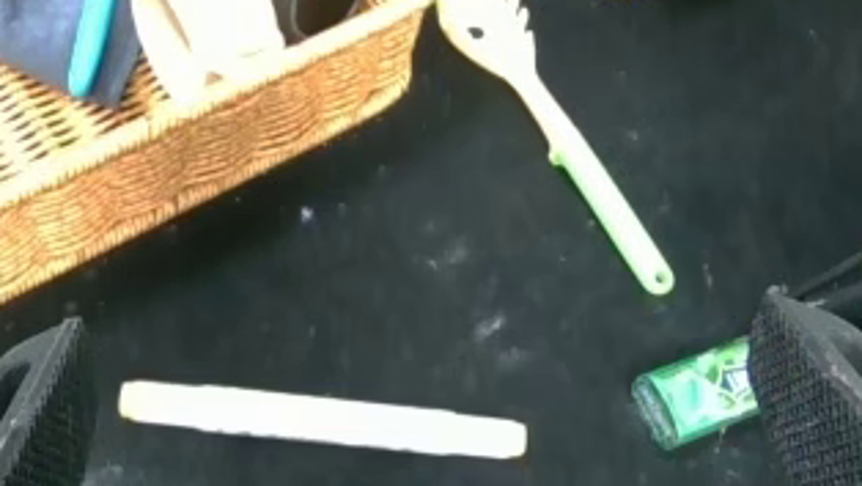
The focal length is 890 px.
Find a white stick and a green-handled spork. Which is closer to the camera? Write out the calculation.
White stick: pixel (193, 407), depth ~ 32.9 cm
Green-handled spork: pixel (481, 1), depth ~ 41.5 cm
Compare the depths: 32.9 < 41.5
Closer: white stick
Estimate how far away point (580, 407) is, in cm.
36.0
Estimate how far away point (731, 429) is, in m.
0.364
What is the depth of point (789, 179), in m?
0.413
